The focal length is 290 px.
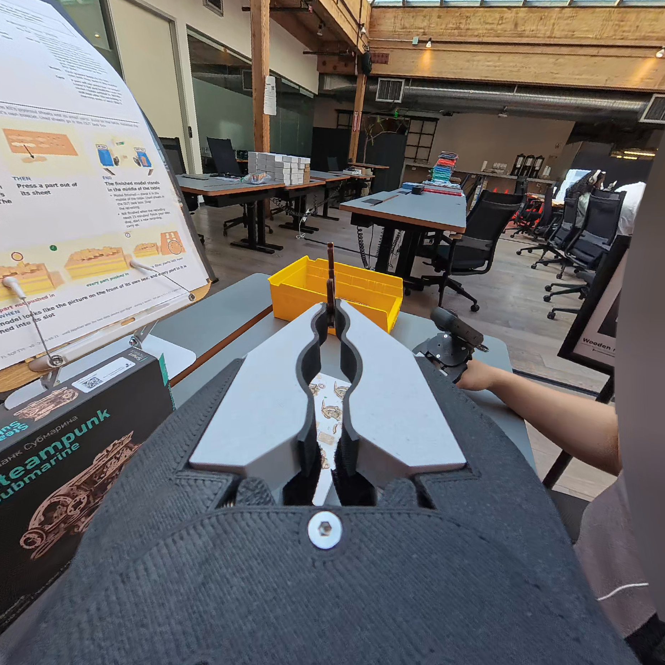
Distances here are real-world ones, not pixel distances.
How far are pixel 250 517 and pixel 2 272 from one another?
0.409 meters

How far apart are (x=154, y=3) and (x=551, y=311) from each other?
583.2cm

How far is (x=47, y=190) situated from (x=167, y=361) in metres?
0.300

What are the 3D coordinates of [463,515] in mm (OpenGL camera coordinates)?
(25, -35, -56)

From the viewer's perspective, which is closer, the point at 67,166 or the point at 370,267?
the point at 67,166

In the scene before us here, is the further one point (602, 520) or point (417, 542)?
point (602, 520)

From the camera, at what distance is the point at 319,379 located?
540 millimetres

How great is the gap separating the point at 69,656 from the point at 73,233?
0.438 m

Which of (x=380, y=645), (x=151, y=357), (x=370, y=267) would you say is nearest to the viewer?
(x=380, y=645)

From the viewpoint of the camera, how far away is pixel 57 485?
24.1 centimetres

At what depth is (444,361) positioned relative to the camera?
488mm

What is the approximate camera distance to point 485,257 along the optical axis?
8.054 ft

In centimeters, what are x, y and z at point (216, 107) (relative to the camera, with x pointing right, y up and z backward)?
(-200.0, 390.1, -496.5)

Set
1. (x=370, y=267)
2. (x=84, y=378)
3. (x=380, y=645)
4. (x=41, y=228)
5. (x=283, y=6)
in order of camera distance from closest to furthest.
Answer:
(x=380, y=645), (x=84, y=378), (x=41, y=228), (x=370, y=267), (x=283, y=6)

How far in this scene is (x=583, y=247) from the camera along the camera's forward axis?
283.0cm

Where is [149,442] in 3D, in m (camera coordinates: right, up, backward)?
(-0.044, -0.026, -0.070)

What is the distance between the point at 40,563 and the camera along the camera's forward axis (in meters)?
0.252

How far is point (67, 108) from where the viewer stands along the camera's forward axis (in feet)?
1.103

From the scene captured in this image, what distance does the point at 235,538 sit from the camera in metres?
0.050

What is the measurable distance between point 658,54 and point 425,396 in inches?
334.83

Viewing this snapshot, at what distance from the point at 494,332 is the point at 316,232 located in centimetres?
307.9

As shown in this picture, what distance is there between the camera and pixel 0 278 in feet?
0.957

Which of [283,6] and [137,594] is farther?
[283,6]
